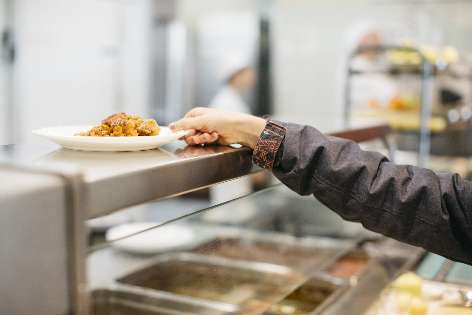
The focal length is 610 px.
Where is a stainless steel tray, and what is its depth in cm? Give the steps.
Position in the image: (276, 248)
Endpoints: (192, 248), (350, 248)
Apparent span = 350 − 192 = 158 px
Physical span ≈ 39.2 cm
Distance = focal length × physical span / apparent span = 610 × 39.2 / 158 = 151.3 cm
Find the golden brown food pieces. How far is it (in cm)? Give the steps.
Position in the image: (123, 126)
Endpoints: (74, 134), (157, 126)
Apparent span = √((157 − 74)² + (134 − 126)²) = 83 px
Physical span ≈ 13.5 cm
Distance = focal length × physical span / apparent span = 610 × 13.5 / 83 = 99.2 cm
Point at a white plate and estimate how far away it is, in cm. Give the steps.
Position in the image: (105, 142)
Endpoints: (32, 132), (185, 134)
Apparent span = √((185 − 32)² + (134 − 132)²) = 153 px
Physical span ≈ 23.2 cm
Distance = focal length × physical span / apparent span = 610 × 23.2 / 153 = 92.5 cm
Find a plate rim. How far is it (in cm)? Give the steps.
Position in the image: (72, 136)
Endpoints: (31, 130), (185, 133)
Apparent span = √((185 − 31)² + (133 − 130)²) = 154 px
Physical span ≈ 24.5 cm
Distance = focal length × physical span / apparent span = 610 × 24.5 / 154 = 97.0 cm
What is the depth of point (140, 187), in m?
0.796
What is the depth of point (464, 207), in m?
1.059
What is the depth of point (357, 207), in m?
1.074
